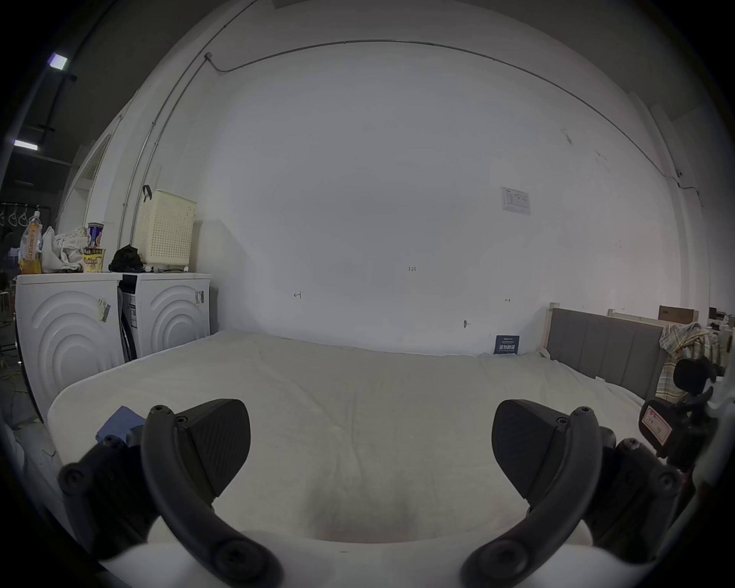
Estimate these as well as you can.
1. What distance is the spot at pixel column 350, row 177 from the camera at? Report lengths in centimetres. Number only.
117.8
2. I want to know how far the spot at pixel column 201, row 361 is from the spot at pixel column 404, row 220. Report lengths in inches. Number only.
47.1
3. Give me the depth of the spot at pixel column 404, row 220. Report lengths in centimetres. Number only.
116.6
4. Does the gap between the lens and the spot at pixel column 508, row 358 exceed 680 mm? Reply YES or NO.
YES
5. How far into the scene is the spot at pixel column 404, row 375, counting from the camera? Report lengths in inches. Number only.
32.4
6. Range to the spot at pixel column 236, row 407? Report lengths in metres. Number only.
0.072
